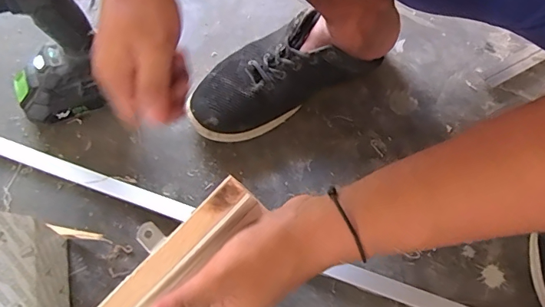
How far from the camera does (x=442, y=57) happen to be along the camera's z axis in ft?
1.89

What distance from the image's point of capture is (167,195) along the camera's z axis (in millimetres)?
482

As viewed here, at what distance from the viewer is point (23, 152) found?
49.0 centimetres

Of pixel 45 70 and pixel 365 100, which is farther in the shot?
pixel 365 100

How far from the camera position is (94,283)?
1.447 feet

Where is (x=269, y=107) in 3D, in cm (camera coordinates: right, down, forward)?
(-0.4, -5.2, 49.6)

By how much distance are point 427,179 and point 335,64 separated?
27.4 cm

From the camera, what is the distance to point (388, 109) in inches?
21.22

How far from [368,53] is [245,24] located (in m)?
0.18

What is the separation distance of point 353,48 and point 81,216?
348 mm

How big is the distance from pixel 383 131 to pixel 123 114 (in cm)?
32.4

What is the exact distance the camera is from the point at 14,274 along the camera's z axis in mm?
353

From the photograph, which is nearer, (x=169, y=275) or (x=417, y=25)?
(x=169, y=275)

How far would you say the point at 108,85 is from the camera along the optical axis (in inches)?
12.29

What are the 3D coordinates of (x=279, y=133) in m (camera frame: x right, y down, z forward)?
(0.009, -0.023, 0.518)

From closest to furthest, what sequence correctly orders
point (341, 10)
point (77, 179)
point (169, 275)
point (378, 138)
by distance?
point (169, 275) < point (341, 10) < point (77, 179) < point (378, 138)

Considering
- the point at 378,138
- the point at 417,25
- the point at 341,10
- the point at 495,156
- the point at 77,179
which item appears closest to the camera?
the point at 495,156

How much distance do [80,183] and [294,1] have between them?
364mm

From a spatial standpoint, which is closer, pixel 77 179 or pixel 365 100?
pixel 77 179

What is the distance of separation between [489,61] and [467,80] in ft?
0.15

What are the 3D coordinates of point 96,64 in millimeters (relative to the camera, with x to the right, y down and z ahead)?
(-127, -64, 313)

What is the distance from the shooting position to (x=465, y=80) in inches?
22.07

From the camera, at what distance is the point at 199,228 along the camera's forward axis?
0.27m
